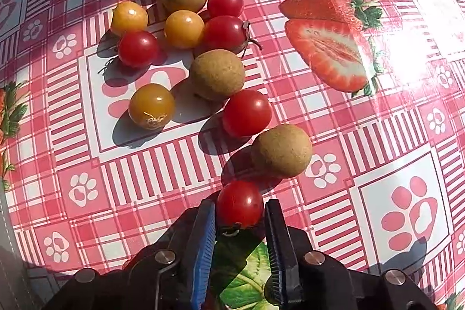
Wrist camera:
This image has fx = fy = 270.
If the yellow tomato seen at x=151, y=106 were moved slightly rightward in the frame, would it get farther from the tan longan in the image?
No

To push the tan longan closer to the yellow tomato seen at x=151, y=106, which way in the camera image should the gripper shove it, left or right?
Left

